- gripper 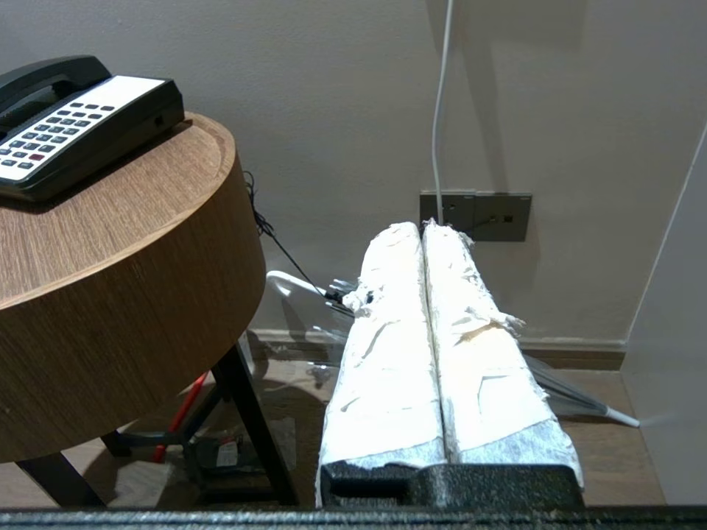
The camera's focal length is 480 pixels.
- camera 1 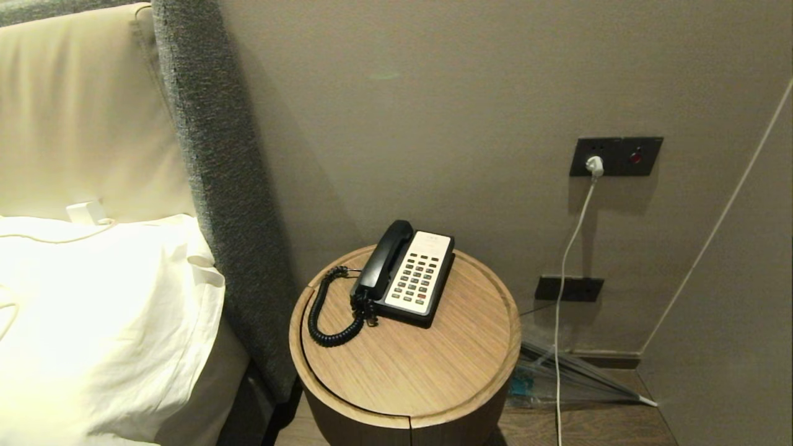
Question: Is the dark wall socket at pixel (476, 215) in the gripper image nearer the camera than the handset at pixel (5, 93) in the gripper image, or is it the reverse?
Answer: handset

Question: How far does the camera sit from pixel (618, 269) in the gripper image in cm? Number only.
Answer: 78.8

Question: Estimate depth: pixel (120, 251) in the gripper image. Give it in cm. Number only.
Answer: 36.5

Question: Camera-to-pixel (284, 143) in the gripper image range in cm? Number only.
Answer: 72.9

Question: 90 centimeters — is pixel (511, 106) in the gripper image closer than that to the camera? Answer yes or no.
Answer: Yes.

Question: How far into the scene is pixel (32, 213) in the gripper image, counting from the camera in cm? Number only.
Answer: 43.3

